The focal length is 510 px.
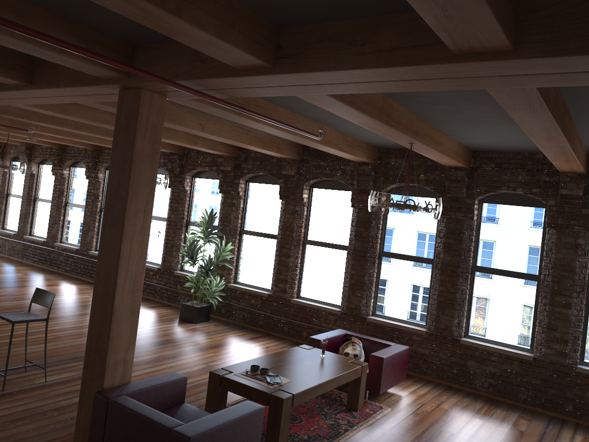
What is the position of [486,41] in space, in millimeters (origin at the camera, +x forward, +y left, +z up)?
(2427, -916, 744)

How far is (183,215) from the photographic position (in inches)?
419

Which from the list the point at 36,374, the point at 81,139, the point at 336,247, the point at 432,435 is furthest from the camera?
the point at 81,139

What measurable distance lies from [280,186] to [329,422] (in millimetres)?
4618

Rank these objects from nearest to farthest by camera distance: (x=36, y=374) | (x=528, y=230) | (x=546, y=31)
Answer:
(x=546, y=31) → (x=36, y=374) → (x=528, y=230)

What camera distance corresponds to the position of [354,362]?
592 centimetres

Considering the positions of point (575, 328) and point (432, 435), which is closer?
point (432, 435)

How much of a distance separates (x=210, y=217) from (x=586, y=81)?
7216 mm

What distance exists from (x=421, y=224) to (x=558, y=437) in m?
3.30

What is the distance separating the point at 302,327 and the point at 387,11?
6.73 m

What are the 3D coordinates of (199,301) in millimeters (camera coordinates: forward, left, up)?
(9429, 1751, -1921)

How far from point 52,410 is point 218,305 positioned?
15.4ft

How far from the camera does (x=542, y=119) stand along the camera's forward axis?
385cm

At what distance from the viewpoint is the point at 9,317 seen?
17.9 feet

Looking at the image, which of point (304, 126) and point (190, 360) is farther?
point (190, 360)

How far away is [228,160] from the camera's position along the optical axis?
9.71 meters

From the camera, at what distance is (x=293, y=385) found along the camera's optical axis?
4884 millimetres

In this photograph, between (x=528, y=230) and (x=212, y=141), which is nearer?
(x=528, y=230)

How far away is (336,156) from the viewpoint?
8.63m

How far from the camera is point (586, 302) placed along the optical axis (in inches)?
260

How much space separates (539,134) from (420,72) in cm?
207

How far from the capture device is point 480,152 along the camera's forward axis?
732 centimetres

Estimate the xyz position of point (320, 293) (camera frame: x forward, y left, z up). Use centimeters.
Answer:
(880, -44, -166)
